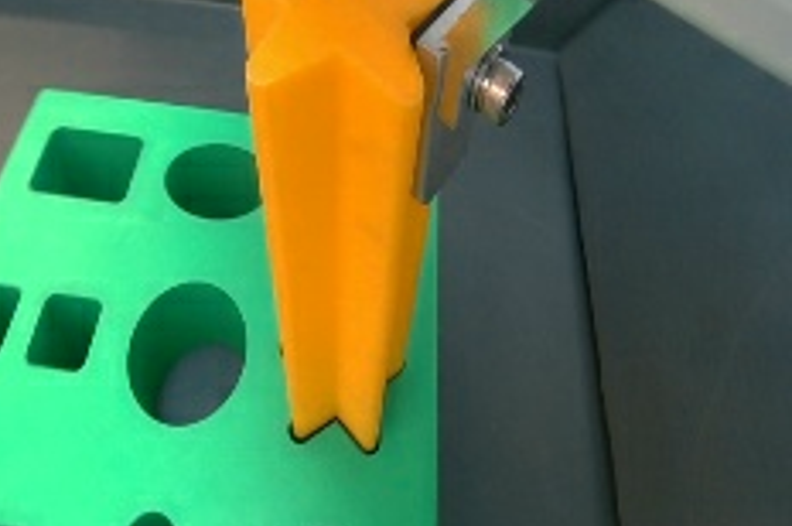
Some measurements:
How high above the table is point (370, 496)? roughly 50 millimetres
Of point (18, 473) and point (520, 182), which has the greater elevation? point (18, 473)
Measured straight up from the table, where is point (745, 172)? roughly 77 millimetres
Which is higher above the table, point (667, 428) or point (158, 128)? point (158, 128)
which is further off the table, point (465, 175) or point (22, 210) point (22, 210)
